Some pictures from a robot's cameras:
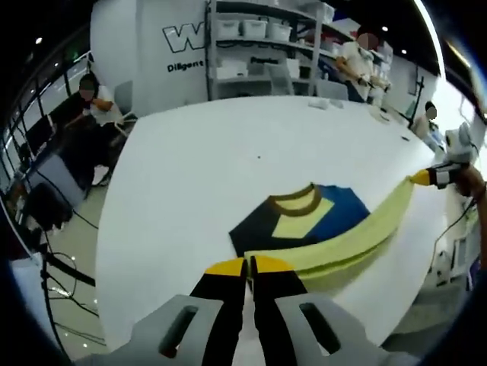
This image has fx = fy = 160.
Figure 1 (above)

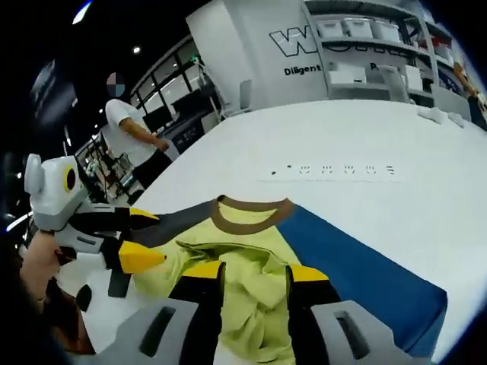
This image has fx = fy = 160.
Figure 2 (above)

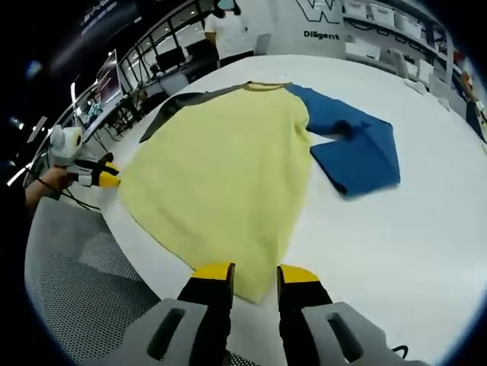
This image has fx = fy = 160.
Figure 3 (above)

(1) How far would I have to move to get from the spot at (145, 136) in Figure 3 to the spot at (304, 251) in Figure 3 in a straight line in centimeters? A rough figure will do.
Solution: 45
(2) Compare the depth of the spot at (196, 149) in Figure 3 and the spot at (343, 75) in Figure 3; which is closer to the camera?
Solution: spot at (196, 149) in Figure 3
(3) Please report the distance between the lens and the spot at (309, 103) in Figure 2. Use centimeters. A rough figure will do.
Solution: 66
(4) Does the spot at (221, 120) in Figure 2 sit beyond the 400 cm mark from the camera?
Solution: no
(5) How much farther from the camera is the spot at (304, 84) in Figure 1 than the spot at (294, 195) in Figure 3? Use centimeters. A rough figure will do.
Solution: 221
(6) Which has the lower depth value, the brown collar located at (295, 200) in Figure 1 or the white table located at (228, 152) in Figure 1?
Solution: brown collar
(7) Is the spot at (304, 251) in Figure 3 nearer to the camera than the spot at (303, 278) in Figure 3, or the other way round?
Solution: spot at (303, 278) in Figure 3
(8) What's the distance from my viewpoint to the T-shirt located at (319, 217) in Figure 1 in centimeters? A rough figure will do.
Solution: 32
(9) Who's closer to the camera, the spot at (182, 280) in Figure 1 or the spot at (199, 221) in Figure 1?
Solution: spot at (182, 280) in Figure 1
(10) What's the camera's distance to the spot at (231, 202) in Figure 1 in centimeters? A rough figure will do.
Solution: 35
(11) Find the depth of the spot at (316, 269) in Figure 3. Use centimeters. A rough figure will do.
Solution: 12
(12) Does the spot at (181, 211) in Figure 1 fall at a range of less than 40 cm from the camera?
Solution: yes
